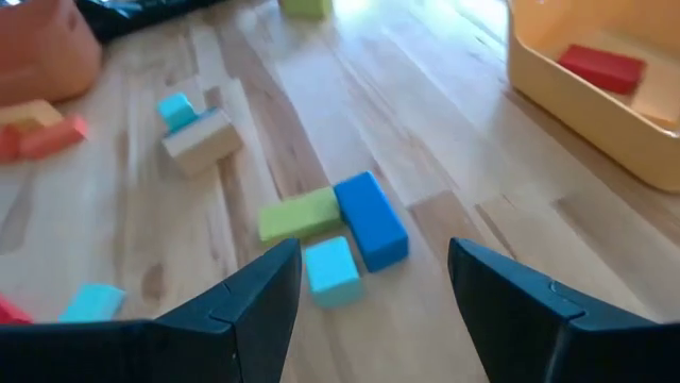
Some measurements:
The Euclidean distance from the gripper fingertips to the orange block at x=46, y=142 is 425 mm.
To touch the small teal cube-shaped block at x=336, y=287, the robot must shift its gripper 17 mm to the left, 71 mm down and 78 mm forward.
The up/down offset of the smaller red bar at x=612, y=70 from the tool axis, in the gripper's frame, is 50 mm up.
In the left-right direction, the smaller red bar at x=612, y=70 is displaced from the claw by 207 mm to the right.
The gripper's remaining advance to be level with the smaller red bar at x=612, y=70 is 205 mm.
